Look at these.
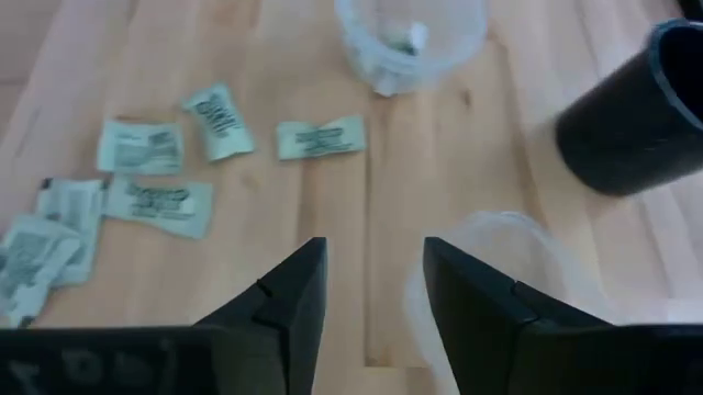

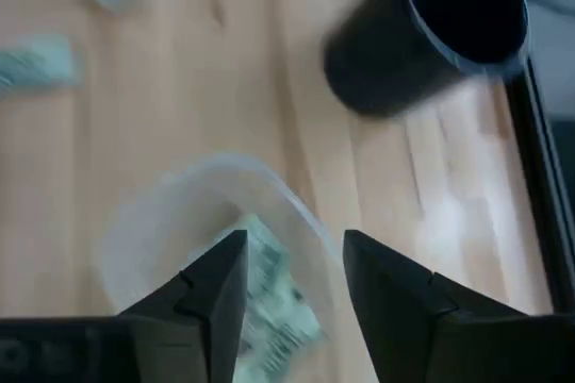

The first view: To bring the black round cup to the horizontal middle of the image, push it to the left.
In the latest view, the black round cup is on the right.
